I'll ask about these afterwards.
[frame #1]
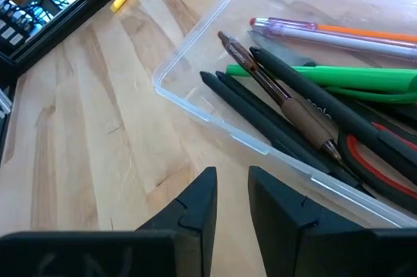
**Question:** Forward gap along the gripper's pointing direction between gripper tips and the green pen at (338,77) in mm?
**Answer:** Around 42 mm.

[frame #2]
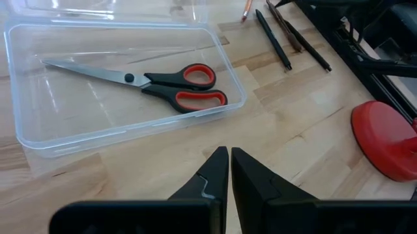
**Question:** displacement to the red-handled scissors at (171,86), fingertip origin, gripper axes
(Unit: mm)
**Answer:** Left by 59 mm, then up by 5 mm, then forward by 161 mm.

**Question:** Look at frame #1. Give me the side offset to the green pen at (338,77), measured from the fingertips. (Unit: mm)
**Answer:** Right by 56 mm.

